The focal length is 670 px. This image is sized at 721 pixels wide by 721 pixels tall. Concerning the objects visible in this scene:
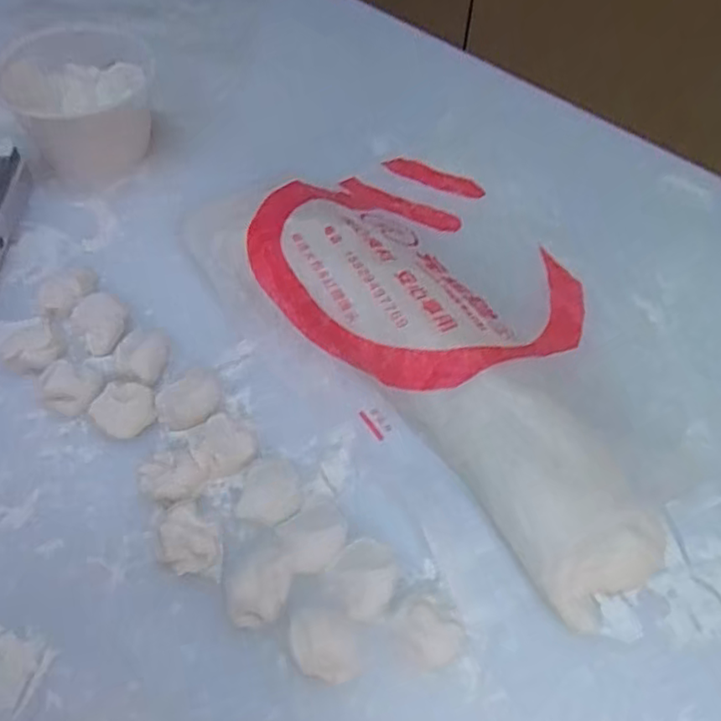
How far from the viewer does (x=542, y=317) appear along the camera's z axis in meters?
0.55

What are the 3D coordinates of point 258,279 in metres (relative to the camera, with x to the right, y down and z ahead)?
(-0.080, -0.063, 0.524)

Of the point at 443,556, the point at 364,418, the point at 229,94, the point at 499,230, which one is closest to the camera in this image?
the point at 443,556

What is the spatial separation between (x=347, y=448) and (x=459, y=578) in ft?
0.39

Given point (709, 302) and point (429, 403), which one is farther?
point (709, 302)

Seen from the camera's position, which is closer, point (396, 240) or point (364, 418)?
point (364, 418)

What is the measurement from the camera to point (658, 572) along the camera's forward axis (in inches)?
17.23

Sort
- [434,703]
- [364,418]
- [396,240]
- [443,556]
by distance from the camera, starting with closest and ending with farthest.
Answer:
1. [434,703]
2. [443,556]
3. [364,418]
4. [396,240]

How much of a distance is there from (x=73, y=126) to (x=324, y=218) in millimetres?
230

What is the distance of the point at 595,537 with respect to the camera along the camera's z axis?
0.42 m

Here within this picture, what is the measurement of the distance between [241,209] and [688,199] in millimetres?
443

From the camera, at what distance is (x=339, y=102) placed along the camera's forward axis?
3.624 ft

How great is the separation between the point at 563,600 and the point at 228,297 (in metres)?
0.33

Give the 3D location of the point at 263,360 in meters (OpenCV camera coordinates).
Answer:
(-0.075, 0.000, 0.515)

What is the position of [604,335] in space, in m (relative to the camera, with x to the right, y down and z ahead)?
(0.199, -0.020, 0.543)

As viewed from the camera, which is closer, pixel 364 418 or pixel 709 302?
pixel 364 418

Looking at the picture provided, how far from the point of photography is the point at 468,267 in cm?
57.2

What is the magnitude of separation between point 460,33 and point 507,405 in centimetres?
103.6

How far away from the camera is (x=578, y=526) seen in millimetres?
418

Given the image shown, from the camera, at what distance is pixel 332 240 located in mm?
524

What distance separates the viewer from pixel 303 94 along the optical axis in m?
1.04

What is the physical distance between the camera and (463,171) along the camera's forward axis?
25.74 inches

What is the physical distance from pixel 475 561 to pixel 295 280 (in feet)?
0.81
